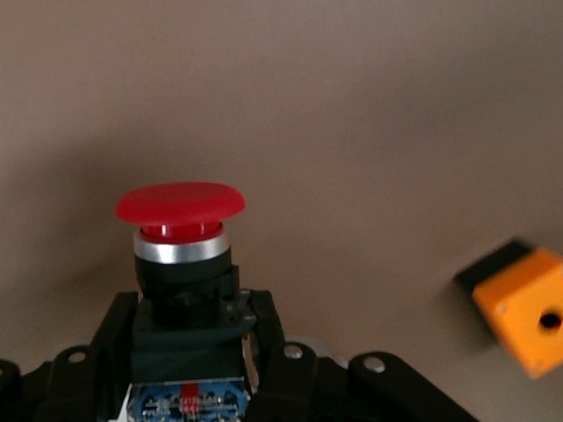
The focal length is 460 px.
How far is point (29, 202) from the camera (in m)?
0.404
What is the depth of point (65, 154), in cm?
39.9
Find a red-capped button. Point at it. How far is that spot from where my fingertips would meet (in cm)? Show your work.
Where the fingertips would meet: at (193, 314), depth: about 16.4 cm
Red-capped button: at (180, 212), depth: about 13.2 cm
Forward = object depth - fingertip depth = 13.2 - 16.4 = -3.2 cm
Right of the fingertips: about -0.2 cm
Down from the fingertips: about -4.1 cm
Total distance = sqrt(forward^2 + right^2 + down^2) = sqrt((-3.2)^2 + (-0.2)^2 + (-4.1)^2) = 5.2 cm
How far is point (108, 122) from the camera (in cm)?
39.7
